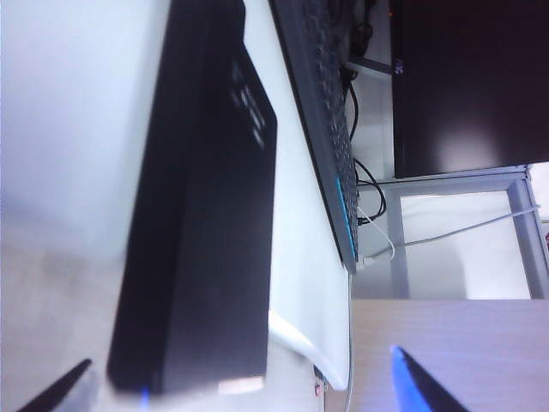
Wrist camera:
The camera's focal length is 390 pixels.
best vertical move in the frame to get away from the drive seen at [202, 224]: down
toward the drive seen at [202, 224], the camera-relative depth direction for the keyboard seen at [327, 120]: closer
To reach the drive seen at [202, 224], the keyboard seen at [327, 120] would have to move horizontally in the image, toward the left.
Sliding the keyboard seen at [327, 120] over to the drive seen at [202, 224] would move it in the image in this vertical direction: down.
